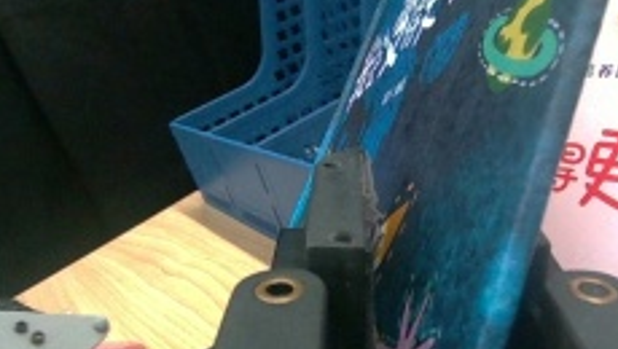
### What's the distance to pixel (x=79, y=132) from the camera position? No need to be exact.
1213 millimeters

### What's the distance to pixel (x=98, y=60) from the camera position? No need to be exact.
1208 millimeters

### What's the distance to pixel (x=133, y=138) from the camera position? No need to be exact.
1279 millimeters

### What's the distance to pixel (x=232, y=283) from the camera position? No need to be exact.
444 millimeters

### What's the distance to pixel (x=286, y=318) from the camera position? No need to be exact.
67 millimeters

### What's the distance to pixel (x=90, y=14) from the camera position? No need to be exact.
1185 millimeters

